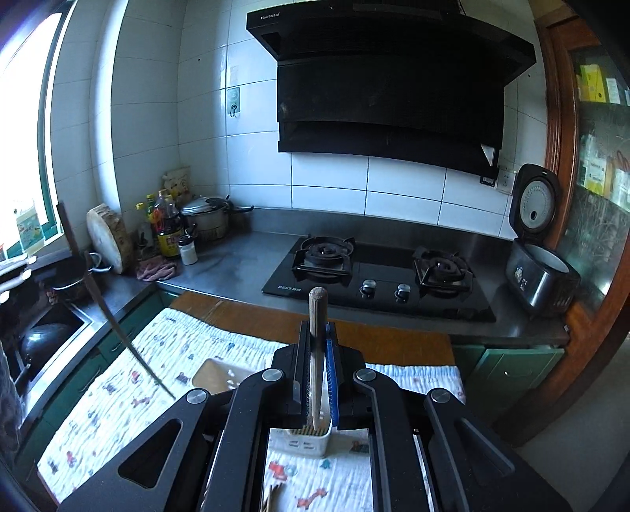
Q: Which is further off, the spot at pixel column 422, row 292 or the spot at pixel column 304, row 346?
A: the spot at pixel column 422, row 292
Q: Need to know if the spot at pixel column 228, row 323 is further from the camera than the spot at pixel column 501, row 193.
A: no
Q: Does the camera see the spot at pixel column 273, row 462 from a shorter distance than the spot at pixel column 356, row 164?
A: yes
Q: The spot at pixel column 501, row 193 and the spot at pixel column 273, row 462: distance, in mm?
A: approximately 1193 millimetres
